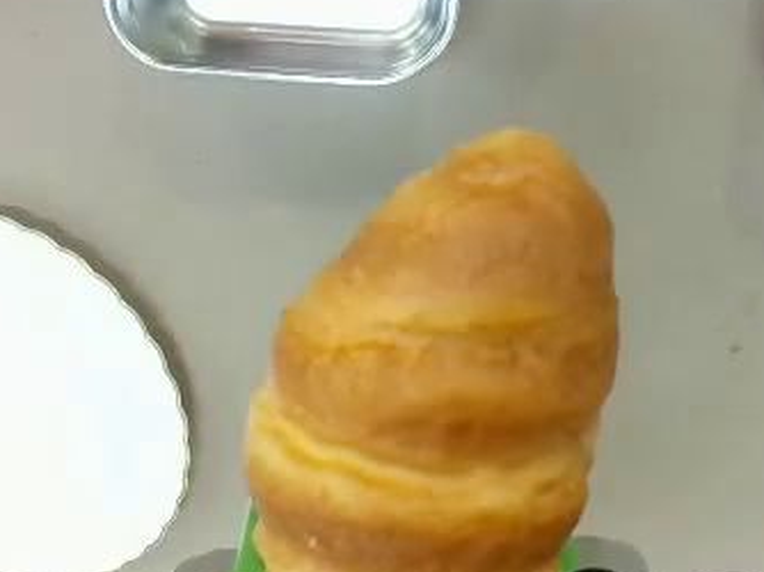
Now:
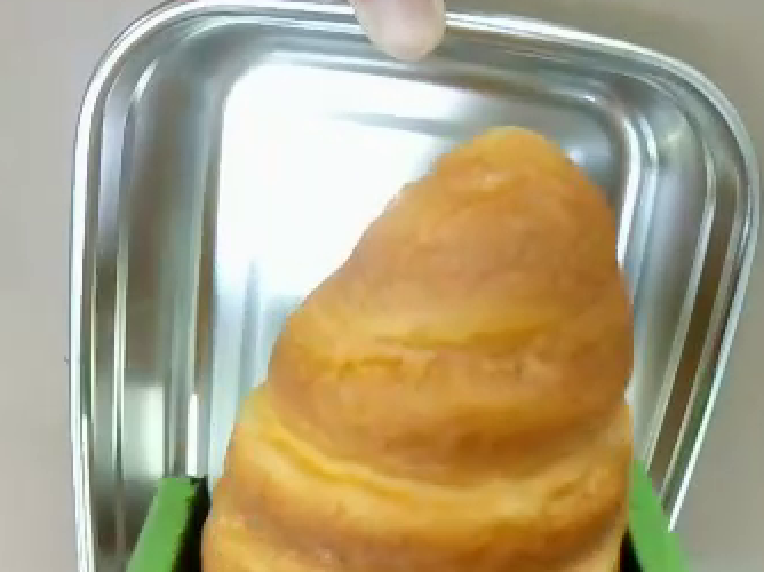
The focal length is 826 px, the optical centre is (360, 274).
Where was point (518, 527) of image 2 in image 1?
moved
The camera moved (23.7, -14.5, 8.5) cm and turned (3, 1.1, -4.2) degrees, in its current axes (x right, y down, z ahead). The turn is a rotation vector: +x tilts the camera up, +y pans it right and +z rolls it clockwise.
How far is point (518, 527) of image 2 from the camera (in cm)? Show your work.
Same point in image 1: it moved, so can't triangulate
Estimated depth ≈ 9.8 cm
